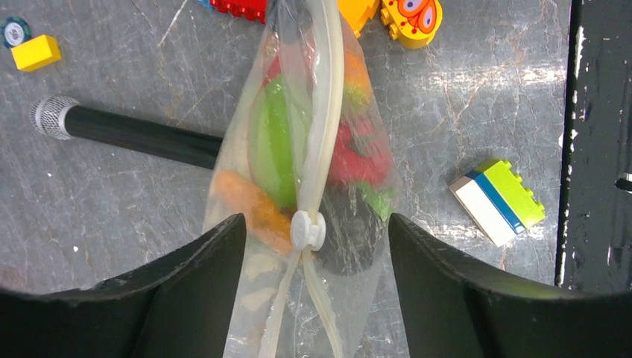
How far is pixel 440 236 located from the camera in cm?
32.7

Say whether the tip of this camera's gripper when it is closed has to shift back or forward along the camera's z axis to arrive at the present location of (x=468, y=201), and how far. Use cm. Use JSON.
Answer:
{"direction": "forward", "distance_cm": 13.9}

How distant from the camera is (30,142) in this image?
1.305 ft

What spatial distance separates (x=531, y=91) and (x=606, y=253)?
16.9 centimetres

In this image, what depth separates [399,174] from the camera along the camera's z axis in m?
0.327

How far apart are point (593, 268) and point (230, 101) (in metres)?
0.398

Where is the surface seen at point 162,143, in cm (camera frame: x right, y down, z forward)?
(-16.4, -3.8, 33.2)

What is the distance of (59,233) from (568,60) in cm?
59.6

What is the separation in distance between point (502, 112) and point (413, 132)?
84 millimetres

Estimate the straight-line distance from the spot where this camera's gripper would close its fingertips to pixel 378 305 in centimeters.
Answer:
23.7

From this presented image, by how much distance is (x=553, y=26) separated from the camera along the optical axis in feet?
0.946

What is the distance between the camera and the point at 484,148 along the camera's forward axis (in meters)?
0.310

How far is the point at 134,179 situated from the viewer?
0.379 m

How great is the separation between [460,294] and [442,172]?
265 millimetres

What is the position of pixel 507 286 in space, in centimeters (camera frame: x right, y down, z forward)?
(3.9, 2.2, 6.7)

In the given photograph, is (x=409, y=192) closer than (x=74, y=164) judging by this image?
Yes

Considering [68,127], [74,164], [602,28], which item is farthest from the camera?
[74,164]

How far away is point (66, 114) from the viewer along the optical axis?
0.338 meters

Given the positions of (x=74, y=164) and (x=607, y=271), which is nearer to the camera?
(x=607, y=271)

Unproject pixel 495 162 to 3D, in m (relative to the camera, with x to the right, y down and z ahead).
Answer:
(0.156, -0.016, 0.285)

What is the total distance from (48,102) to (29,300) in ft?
1.301

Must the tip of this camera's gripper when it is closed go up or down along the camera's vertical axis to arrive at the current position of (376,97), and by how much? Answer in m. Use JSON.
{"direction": "up", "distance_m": 0.101}

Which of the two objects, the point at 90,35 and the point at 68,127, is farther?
the point at 90,35

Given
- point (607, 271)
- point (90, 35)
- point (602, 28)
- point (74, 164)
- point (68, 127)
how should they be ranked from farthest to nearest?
point (74, 164) > point (90, 35) > point (68, 127) > point (607, 271) > point (602, 28)

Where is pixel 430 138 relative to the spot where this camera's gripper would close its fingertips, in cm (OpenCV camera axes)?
(11.0, -6.0, 16.8)

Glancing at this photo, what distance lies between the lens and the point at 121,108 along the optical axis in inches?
14.61

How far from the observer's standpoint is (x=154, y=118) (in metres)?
0.365
